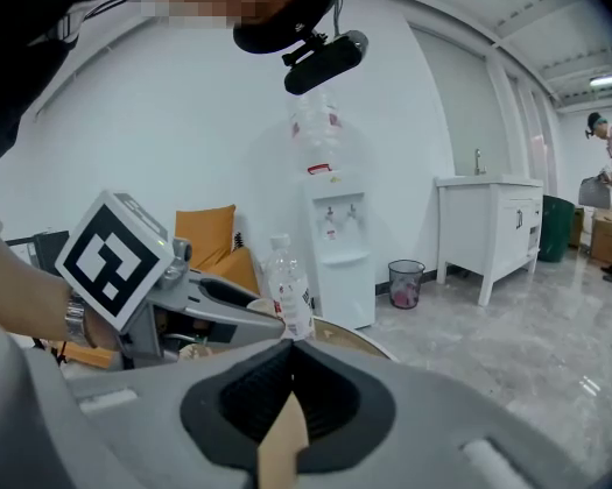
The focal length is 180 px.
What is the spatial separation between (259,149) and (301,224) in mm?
559

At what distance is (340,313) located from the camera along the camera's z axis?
0.95 m

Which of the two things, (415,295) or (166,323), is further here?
(415,295)

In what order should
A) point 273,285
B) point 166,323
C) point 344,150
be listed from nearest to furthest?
point 166,323, point 273,285, point 344,150

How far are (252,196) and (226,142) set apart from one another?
40.3 cm

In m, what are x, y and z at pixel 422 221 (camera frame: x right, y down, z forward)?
(0.922, -0.185, 1.259)

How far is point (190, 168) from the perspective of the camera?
38.58 inches

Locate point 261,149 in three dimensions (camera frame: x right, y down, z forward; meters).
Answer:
(-0.274, -0.614, 1.023)

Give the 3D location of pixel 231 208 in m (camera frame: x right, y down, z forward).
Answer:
(-0.455, -0.223, 1.002)

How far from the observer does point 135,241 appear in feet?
0.26

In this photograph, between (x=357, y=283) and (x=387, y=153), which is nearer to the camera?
(x=357, y=283)

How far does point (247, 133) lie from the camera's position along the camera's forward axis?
3.246ft

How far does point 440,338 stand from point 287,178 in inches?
52.36

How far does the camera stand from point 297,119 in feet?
2.61

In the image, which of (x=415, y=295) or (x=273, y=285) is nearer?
(x=273, y=285)

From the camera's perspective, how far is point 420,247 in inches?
51.26

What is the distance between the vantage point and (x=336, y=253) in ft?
2.92

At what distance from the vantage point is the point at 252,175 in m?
1.05

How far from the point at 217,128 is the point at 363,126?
38.67 inches

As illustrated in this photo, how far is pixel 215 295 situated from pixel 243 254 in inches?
33.68

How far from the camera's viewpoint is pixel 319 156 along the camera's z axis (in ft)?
2.71

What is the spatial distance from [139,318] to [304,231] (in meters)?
1.09

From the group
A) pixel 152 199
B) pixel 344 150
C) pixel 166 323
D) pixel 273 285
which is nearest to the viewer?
pixel 166 323
